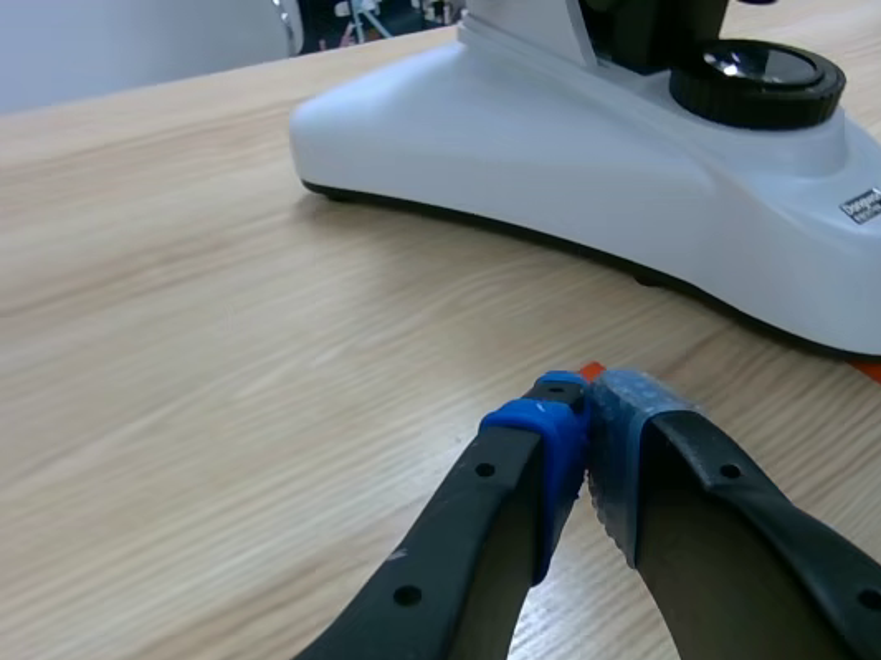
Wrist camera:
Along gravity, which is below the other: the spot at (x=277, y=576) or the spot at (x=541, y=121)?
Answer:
the spot at (x=277, y=576)
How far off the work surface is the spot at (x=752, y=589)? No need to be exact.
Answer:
10 cm
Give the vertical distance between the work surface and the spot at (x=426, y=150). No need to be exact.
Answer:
4 cm
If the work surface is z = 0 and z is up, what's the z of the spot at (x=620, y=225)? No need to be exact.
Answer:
3 cm
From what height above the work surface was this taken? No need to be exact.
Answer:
17 cm
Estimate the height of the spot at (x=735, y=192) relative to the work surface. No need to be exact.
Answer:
6 cm
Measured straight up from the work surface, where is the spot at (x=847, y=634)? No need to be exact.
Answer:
11 cm
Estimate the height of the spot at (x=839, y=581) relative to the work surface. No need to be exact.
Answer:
11 cm
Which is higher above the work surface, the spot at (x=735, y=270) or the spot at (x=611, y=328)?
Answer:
the spot at (x=735, y=270)
